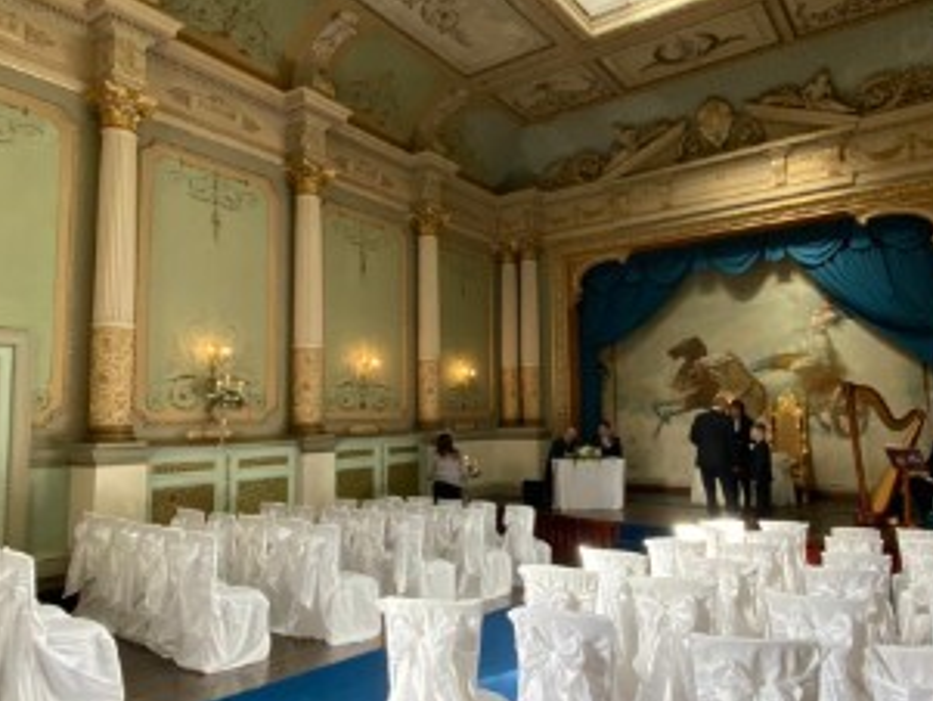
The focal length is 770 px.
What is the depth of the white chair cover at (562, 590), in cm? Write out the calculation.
Edge pixels: (521, 582), (597, 589)
Actual size ≈ 31.9 cm
Size in the image = √((597 - 521)² + (589 - 582)²) = 76 px
Distance from the camera = focal length · actual size / size in the image = 770 · 31.9 / 76 = 323.2 cm
